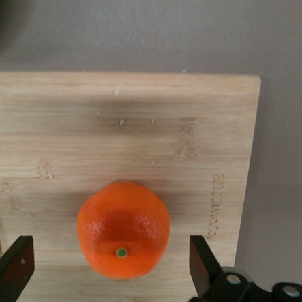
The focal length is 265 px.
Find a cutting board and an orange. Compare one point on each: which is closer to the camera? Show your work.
Cutting board: at (112, 139), depth ≈ 22.4 cm
Orange: at (122, 229), depth ≈ 18.9 cm
Comparison: 18.9 < 22.4
Closer: orange
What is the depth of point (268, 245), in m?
0.268
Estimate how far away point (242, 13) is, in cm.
20.9
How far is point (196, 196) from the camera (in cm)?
23.9
